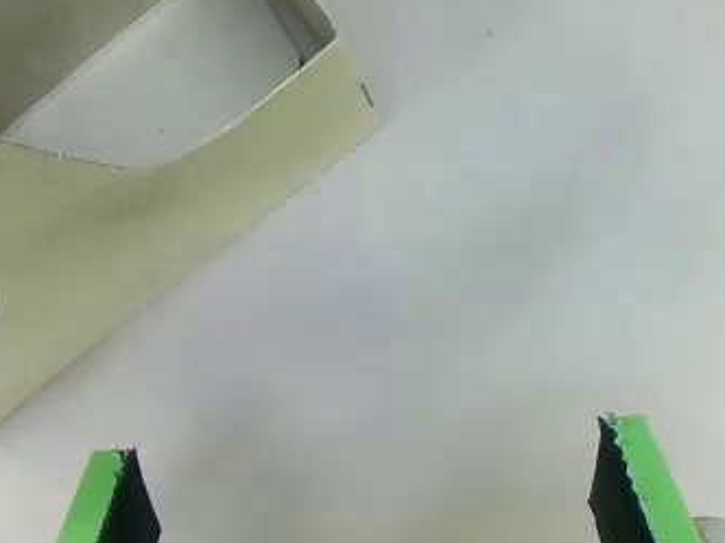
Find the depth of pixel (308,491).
roughly 243 millimeters

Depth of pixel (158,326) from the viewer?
roughly 251 millimeters

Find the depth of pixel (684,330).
roughly 229 millimeters

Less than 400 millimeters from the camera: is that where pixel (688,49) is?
yes

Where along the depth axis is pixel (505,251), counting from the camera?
roughly 238 millimeters

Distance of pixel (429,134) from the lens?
roughly 242 millimeters

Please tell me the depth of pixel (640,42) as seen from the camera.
roughly 234 millimeters

